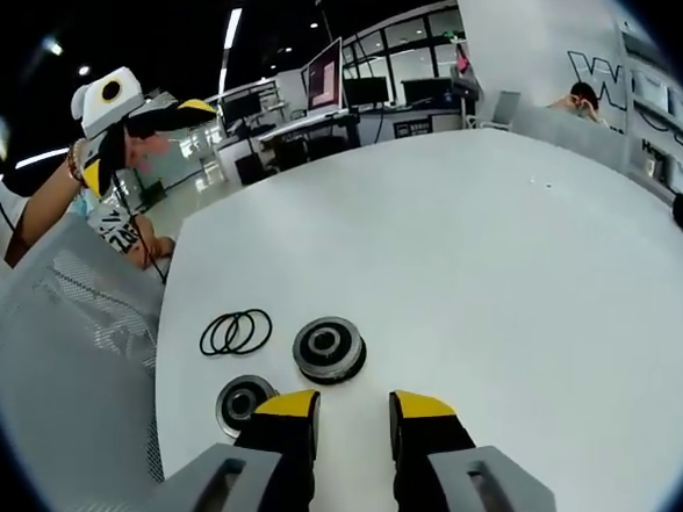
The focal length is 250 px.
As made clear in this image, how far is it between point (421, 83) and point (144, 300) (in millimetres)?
3052

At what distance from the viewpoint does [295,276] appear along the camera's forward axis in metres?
0.222

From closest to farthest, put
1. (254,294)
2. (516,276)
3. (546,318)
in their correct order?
(546,318) < (516,276) < (254,294)

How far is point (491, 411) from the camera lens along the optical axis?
9.6 cm

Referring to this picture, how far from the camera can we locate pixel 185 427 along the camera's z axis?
114 mm

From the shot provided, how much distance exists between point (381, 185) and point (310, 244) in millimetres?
170

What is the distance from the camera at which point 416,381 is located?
12.5cm

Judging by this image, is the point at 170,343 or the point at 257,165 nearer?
the point at 170,343

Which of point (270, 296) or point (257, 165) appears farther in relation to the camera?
point (257, 165)

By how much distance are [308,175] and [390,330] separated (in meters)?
0.401

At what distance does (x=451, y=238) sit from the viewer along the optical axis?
226 millimetres

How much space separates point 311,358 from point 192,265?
0.805ft

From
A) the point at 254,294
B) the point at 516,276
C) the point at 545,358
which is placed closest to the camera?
the point at 545,358

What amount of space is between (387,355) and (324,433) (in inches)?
2.44

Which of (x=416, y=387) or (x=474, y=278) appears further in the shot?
(x=474, y=278)

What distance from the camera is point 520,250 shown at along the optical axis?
193 mm

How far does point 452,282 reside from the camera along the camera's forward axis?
0.180 metres

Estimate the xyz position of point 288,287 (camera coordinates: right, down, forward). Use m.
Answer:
(-0.047, 0.027, 0.213)

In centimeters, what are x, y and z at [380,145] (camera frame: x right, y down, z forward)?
(10.1, -29.9, 61.0)

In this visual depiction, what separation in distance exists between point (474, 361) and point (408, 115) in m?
2.054

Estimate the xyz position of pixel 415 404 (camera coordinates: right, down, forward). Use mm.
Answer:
(29, 60, 83)

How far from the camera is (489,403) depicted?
0.101m

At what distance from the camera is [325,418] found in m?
0.117
